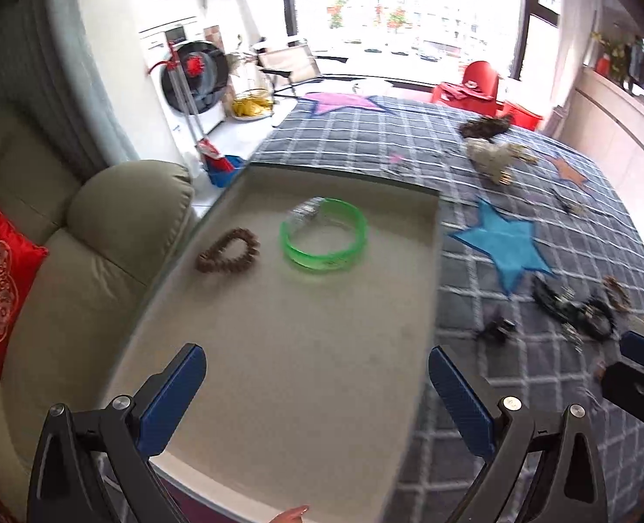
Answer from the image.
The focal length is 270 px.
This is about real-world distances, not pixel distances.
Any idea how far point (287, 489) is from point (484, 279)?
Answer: Around 23.5 centimeters.
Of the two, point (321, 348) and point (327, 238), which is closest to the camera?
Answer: Point (321, 348).
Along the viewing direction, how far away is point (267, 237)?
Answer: Around 25.3 centimeters.
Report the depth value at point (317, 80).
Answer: Around 147.1 centimeters.
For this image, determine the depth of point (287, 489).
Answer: Around 12.8 centimeters.
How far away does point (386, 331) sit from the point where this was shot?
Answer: Around 19.3 centimeters.
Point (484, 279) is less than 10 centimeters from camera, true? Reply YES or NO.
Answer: NO.
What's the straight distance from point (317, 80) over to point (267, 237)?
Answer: Around 168.5 centimeters.
